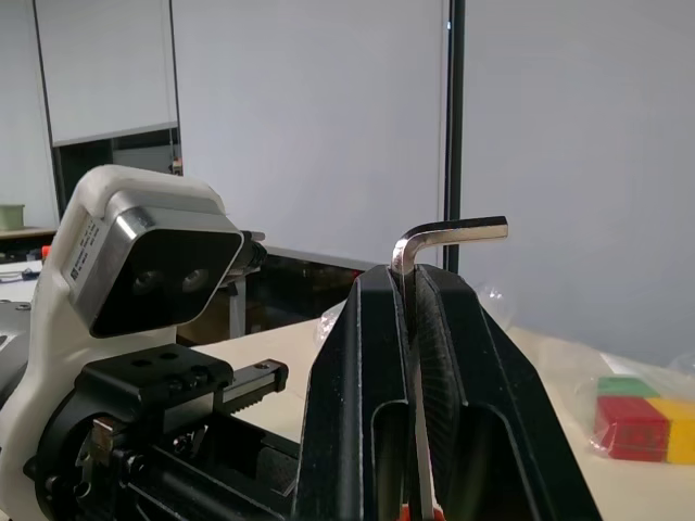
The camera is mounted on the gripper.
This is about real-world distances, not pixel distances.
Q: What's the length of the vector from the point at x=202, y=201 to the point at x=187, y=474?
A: roughly 76 mm
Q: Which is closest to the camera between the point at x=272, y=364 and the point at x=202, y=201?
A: the point at x=202, y=201
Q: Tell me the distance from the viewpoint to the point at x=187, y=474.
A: roughly 106 mm
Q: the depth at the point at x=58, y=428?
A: roughly 119 mm
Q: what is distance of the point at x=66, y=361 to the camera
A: roughly 124 mm
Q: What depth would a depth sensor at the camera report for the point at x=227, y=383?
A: roughly 142 mm
